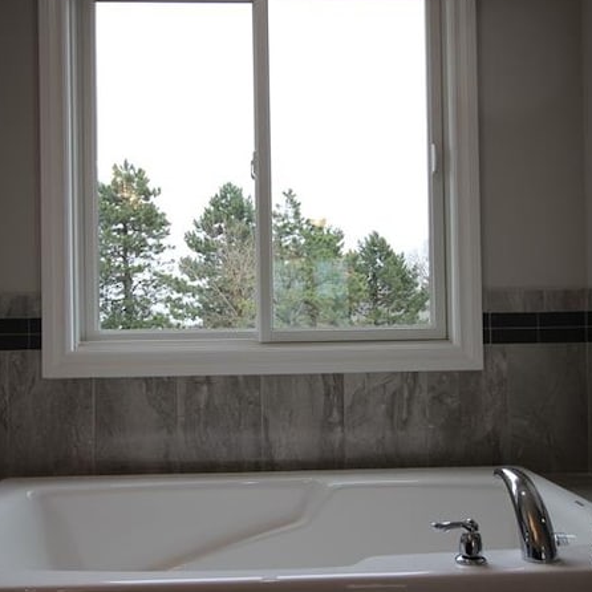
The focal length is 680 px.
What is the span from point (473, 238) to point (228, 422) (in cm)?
100

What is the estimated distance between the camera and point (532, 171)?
2296 millimetres

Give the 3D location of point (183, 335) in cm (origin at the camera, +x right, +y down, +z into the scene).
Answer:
(-38, 13, 230)

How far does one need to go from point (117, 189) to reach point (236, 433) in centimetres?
92

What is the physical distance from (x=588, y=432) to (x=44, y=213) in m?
1.91

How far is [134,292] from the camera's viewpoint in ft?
7.64

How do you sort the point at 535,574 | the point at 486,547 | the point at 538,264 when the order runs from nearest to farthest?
1. the point at 535,574
2. the point at 486,547
3. the point at 538,264

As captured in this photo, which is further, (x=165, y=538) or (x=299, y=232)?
(x=299, y=232)

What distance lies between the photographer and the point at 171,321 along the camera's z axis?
232cm

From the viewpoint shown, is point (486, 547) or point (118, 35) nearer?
point (486, 547)

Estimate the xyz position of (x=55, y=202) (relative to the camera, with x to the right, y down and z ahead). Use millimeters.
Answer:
(-765, -295, 2187)

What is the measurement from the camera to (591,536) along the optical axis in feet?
4.98

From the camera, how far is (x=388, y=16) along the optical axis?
7.85 feet

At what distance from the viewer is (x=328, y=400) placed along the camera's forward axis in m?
2.19

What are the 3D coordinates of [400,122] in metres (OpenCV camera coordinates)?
(0.36, -0.59, 2.38)

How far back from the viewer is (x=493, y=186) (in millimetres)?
2288

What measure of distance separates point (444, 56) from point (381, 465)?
139 centimetres

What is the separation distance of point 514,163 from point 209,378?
1227 millimetres

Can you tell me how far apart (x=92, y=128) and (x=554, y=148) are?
1542mm

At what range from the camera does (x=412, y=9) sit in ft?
7.87

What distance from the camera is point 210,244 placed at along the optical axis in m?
2.34

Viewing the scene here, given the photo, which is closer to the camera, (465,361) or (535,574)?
(535,574)

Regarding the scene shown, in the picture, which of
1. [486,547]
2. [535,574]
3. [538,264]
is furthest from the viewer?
[538,264]
